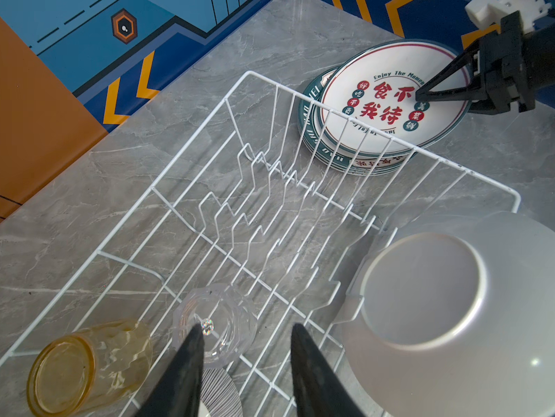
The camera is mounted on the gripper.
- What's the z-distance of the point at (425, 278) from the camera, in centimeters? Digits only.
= 21.2
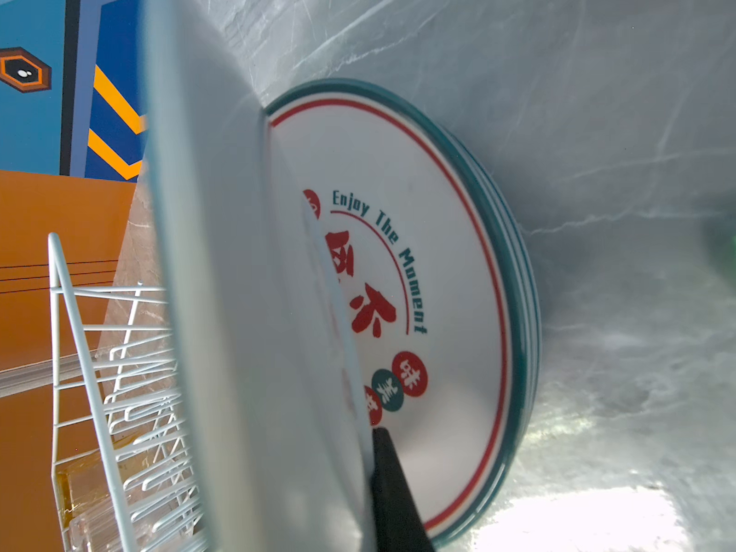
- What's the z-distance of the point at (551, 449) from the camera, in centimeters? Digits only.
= 12.8
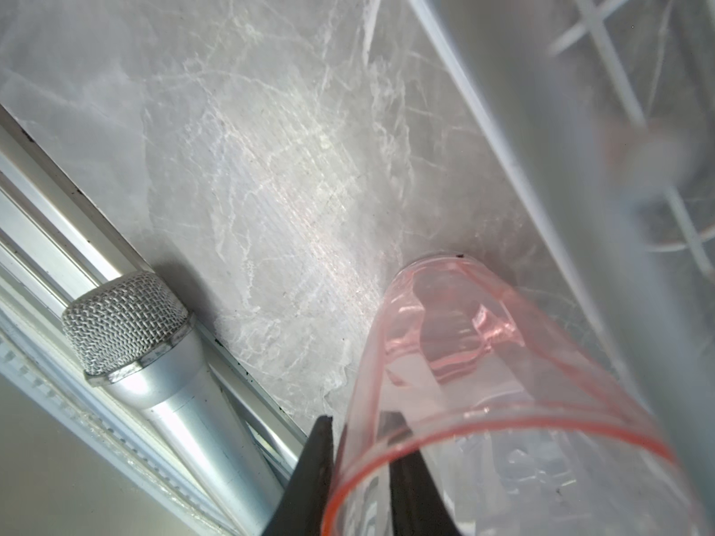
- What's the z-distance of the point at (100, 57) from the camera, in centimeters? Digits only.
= 12.9
